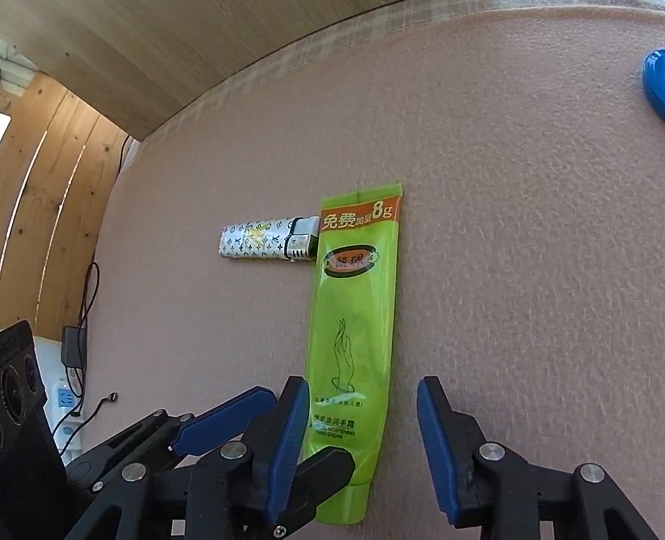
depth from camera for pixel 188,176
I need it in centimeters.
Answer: 31.8cm or so.
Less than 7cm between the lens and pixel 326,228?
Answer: no
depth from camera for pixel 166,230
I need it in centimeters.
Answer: Somewhere near 31.6cm.
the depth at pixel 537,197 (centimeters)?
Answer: Depth: 12.1cm.
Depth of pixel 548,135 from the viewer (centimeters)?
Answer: 12.2cm or so.
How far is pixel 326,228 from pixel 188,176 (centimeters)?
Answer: About 21.7cm, straight-line.
